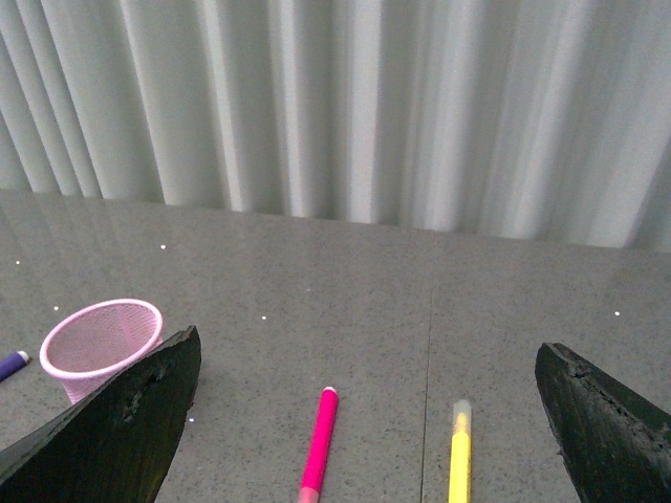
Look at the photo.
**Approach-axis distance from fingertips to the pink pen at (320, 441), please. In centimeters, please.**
It's 14.3 centimeters.

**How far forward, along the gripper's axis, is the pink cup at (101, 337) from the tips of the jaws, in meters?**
0.201 meters along the approach axis.

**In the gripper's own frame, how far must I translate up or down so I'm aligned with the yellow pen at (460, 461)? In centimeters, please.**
Move 22.8 centimeters down.

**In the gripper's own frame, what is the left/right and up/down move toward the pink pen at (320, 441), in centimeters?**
Aligning the claw with the pink pen at (320, 441) in the gripper frame takes 2.1 centimeters left and 23.2 centimeters down.

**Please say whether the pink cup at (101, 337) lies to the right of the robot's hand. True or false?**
False.

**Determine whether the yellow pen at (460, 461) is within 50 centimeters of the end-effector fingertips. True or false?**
True.

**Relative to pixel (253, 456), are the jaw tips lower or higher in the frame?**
In the frame, the jaw tips appear higher than pixel (253, 456).

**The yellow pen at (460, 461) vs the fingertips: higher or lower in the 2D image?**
In the 2D image, the yellow pen at (460, 461) appears lower than the fingertips.

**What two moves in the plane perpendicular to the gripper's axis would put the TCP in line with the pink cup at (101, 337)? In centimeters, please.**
It's 21.3 centimeters left and 17.3 centimeters down in the gripper's frame.

